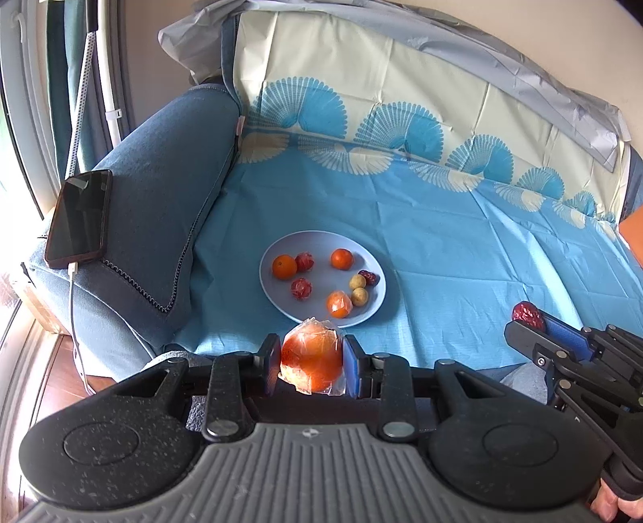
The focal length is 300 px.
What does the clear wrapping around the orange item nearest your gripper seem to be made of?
Thin clear plastic
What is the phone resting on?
The phone is resting on the blue armrest.
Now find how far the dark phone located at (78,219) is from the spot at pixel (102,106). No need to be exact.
About 71 cm
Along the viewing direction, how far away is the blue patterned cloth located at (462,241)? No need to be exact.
About 60 cm
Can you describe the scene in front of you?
I see a blue and cream cloth with shell-like patterns spread over what looks like a sofa, with a plate of small round orange, red and brownish items on it. My gripper is in the foreground near an orange item in clear wrapping, and another gripper at the right is by a dark red item. To the left, a phone with a cable plugged in rests on a blue armrest.
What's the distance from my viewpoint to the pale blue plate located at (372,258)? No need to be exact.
About 49 cm
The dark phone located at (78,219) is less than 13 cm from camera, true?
Nope
